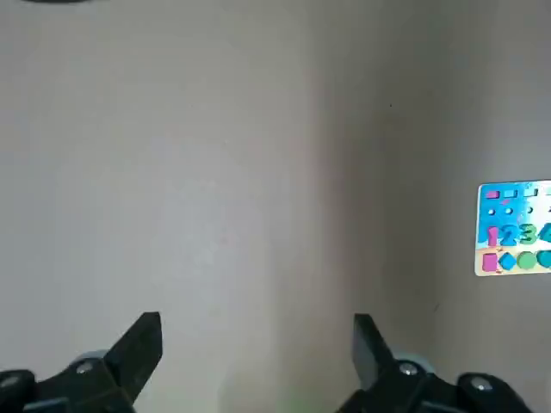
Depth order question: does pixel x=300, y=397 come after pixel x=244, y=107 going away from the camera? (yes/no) yes
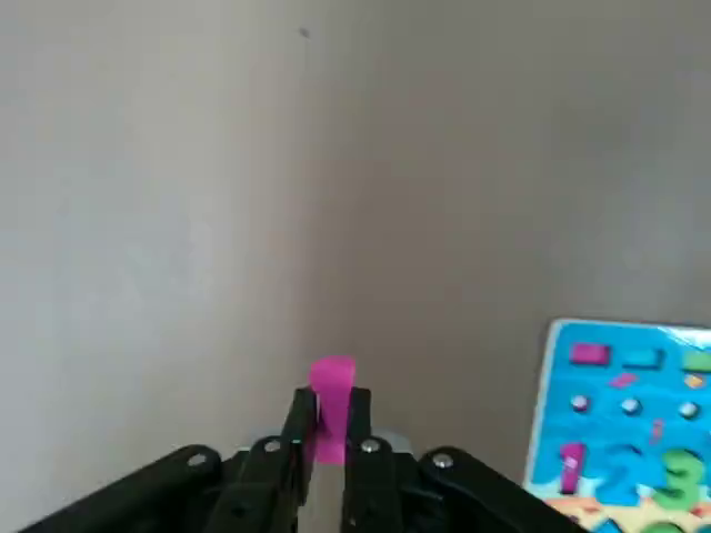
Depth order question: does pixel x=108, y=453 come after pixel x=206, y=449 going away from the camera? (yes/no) yes
